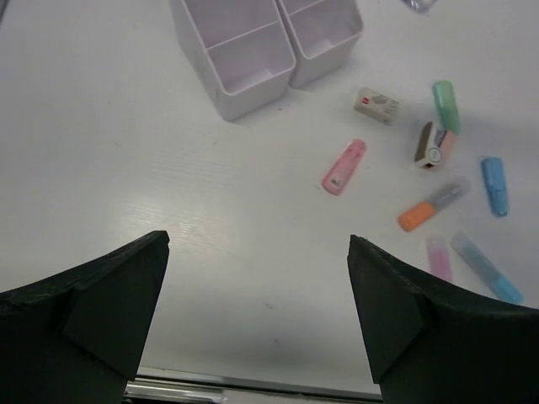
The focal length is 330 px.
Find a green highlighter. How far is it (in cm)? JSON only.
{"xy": [445, 104], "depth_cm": 47.3}
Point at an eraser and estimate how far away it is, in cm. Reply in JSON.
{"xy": [376, 104], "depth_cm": 44.9}
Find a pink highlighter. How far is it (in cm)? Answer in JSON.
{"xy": [344, 167], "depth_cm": 43.0}
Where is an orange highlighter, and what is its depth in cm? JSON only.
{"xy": [431, 204], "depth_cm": 43.6}
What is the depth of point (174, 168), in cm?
40.7
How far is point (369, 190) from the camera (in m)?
0.441
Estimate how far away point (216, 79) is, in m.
0.354
